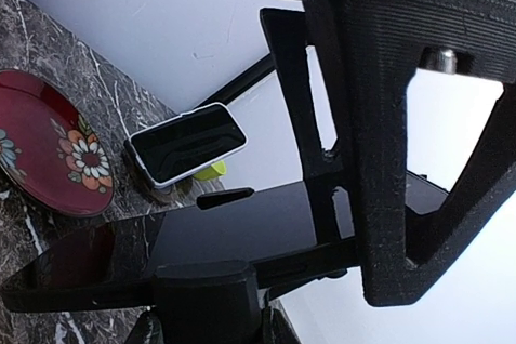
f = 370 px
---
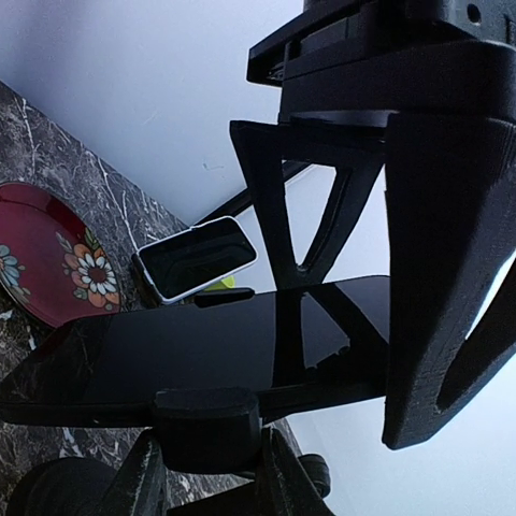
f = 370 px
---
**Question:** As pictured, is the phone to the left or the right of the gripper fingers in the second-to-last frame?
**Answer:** left

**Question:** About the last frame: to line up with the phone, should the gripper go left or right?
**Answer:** left

